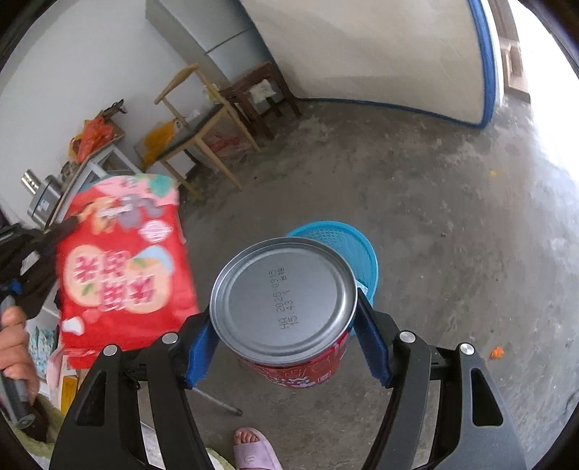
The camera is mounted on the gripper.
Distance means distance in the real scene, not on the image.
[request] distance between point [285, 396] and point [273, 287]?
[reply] Around 56.5 cm.
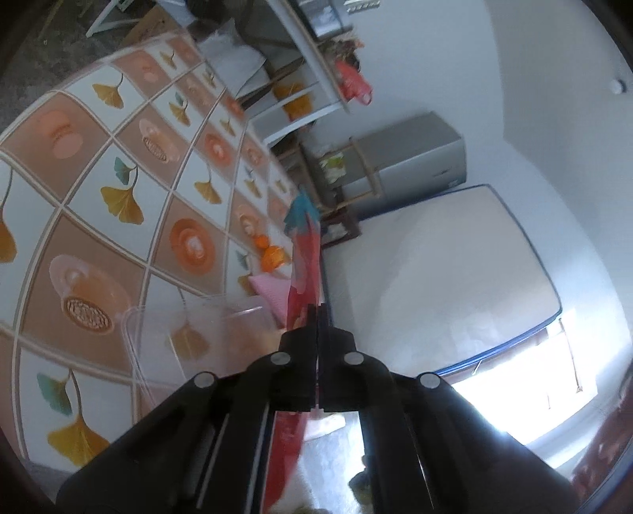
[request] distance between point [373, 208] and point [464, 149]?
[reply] Around 110.1 cm.
